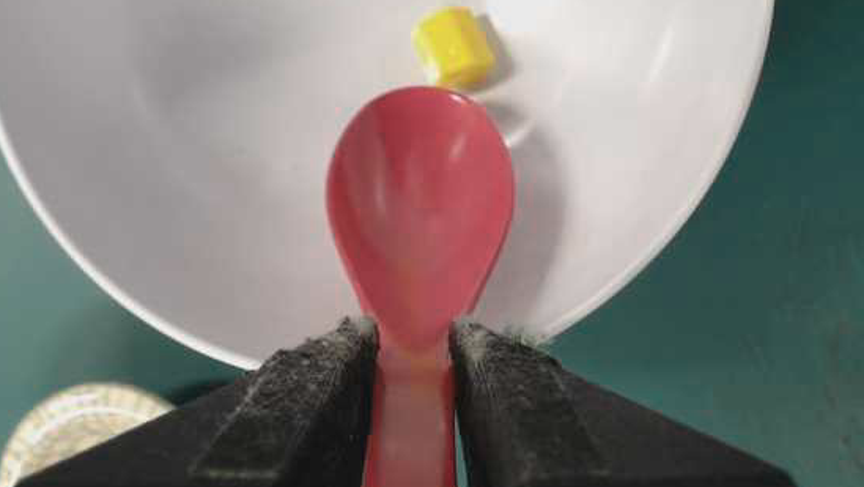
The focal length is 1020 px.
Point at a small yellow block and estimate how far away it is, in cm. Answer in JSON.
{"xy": [452, 46], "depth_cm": 22.6}
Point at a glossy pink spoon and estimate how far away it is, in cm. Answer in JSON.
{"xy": [417, 213], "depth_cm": 19.4}
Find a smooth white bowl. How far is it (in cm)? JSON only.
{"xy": [139, 142], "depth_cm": 22.2}
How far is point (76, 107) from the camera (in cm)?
21.3
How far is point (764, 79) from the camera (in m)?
0.237
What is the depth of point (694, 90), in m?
0.195
